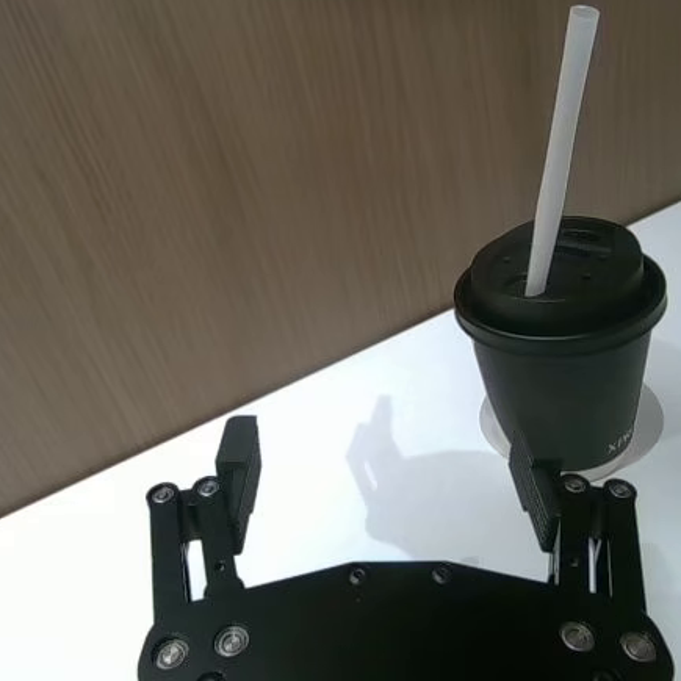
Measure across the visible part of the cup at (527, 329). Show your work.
Real size ≈ 8.2 cm
Edge pixels: (455, 310), (645, 360)
Size in the image = √((645 − 455)² + (360 − 310)²) = 196 px
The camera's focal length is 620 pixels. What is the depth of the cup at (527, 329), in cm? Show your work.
Distance = focal length × real size / size in the image = 620 × 8.2 / 196 = 25.9 cm
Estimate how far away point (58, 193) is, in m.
0.315
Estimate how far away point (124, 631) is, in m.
0.288
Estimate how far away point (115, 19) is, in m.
0.298
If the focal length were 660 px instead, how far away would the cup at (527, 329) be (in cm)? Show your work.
Distance = focal length × real size / size in the image = 660 × 8.2 / 196 = 27.6 cm
